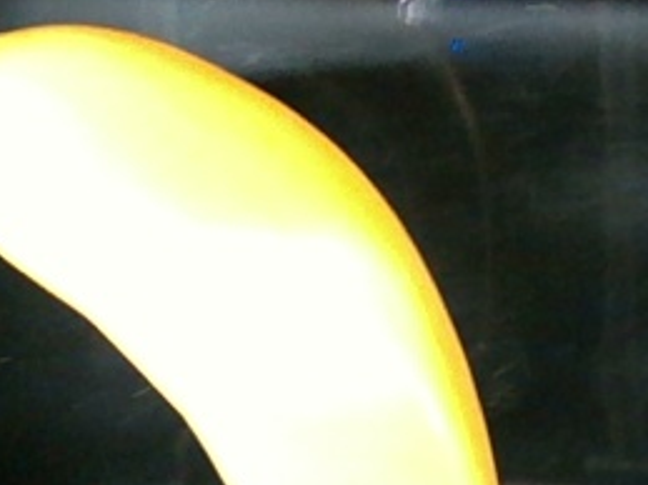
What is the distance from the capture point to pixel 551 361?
0.254m

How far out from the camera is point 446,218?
0.811 feet

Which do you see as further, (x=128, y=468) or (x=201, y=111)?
(x=128, y=468)

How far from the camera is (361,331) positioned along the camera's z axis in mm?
118

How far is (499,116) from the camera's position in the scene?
237 mm

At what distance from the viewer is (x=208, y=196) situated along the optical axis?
0.119 m

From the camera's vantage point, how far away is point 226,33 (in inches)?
9.52

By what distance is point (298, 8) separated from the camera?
0.779ft

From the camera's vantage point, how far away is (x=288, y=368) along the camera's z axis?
0.120m

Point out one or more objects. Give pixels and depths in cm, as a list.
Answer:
- banana (303,403): 12.1 cm

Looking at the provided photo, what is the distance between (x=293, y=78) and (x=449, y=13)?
0.041 metres

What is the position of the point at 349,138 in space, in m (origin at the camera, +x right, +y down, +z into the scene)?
(0.007, -0.026, 0.245)

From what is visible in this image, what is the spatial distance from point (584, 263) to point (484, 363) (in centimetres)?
3.8

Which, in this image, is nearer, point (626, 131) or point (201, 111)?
point (201, 111)

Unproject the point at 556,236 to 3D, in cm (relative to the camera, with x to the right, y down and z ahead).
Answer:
(6.0, -0.2, 24.4)

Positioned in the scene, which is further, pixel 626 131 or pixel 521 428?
pixel 521 428

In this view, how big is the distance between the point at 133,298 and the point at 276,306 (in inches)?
0.69
